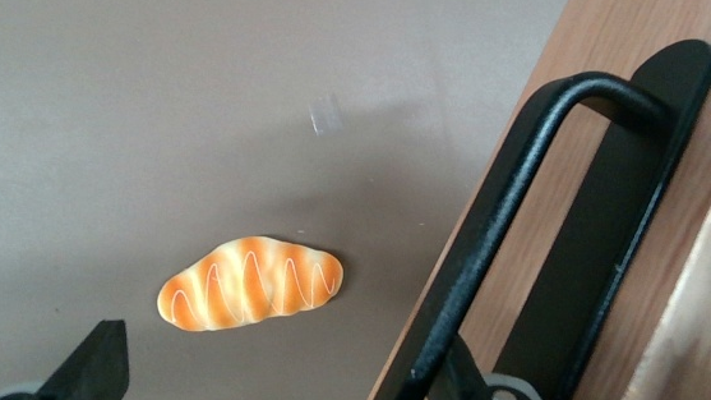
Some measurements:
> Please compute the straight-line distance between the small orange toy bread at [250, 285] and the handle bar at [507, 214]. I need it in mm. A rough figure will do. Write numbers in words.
Two hundred seventy-one millimetres
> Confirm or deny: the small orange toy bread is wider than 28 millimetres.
Yes
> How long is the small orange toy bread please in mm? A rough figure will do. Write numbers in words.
One hundred thirty-seven millimetres
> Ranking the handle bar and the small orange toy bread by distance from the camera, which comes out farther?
The small orange toy bread
